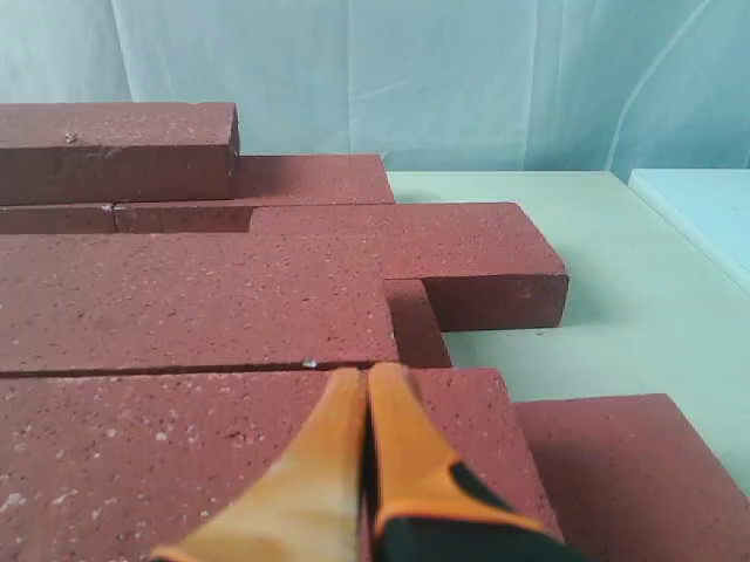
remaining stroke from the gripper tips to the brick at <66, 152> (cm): 36
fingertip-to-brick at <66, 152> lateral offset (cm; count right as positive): -24
